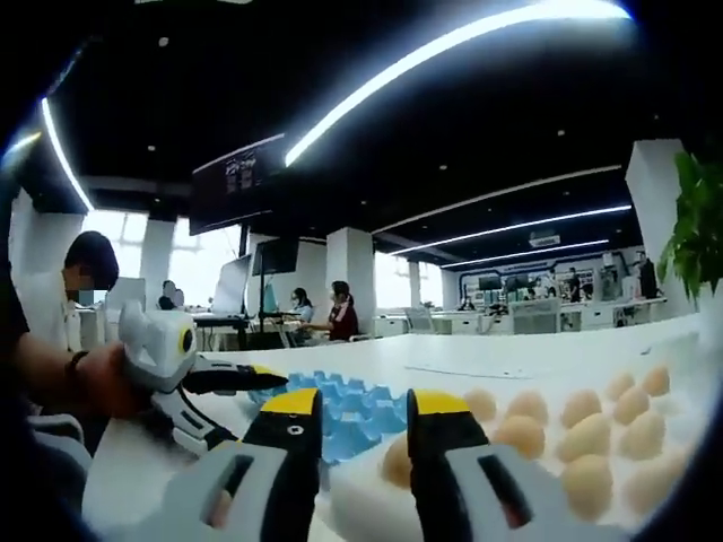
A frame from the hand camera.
What's the depth to the spot at pixel x=235, y=198? Measure in cm. Reply in plain English. Answer: The depth is 87cm.
the depth at the spot at pixel x=415, y=317? Measure in cm. Reply in plain English. Answer: Looks like 320cm.
How much more distant from the viewpoint is the spot at pixel x=360, y=313 than the spot at pixel x=194, y=217? Measure in cm. Reply in plain English. Answer: The gap is 384cm.
I'd like the distance from the camera to the spot at pixel x=443, y=167. Measure in cm. Reply in plain English. Answer: I'd estimate 276cm.
Estimate the camera's range to the spot at pixel x=468, y=92. Measure in cm. Reply in plain English. Answer: Looks like 157cm.
